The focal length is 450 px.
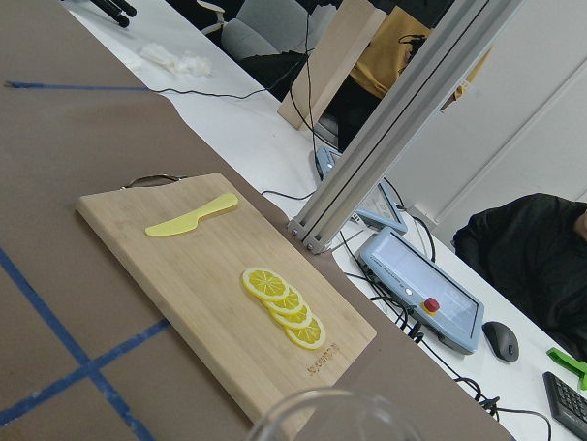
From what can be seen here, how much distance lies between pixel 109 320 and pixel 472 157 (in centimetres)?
227.1

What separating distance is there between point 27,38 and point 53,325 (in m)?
0.544

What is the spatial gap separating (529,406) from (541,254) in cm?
69.9

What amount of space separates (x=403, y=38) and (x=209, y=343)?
1367 mm

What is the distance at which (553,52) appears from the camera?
2076 mm

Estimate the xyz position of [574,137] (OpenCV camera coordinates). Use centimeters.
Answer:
(132.8, -39.4, 211.8)

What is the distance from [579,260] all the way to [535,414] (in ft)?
2.263

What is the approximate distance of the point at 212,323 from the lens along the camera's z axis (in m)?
0.457

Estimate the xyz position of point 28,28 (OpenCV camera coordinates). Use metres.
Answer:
(-0.434, -0.315, 0.730)

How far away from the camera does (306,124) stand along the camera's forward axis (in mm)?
1340

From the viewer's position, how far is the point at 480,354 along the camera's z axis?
94.7cm

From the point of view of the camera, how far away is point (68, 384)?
35.4 centimetres

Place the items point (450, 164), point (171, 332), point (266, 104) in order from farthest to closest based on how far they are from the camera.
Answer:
point (450, 164)
point (266, 104)
point (171, 332)

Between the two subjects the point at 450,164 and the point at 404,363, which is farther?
the point at 450,164

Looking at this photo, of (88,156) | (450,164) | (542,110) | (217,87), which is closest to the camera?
(88,156)

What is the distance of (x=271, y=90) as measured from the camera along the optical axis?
1527 millimetres

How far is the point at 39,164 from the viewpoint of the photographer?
51.7 cm

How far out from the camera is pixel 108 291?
43.9 centimetres

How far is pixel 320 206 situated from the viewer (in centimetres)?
65.2

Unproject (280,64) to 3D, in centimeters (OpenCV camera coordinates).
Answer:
(-4.6, -54.3, 156.2)

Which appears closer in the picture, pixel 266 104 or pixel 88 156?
pixel 88 156

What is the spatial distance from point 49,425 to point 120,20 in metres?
1.135

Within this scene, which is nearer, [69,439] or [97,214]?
[69,439]
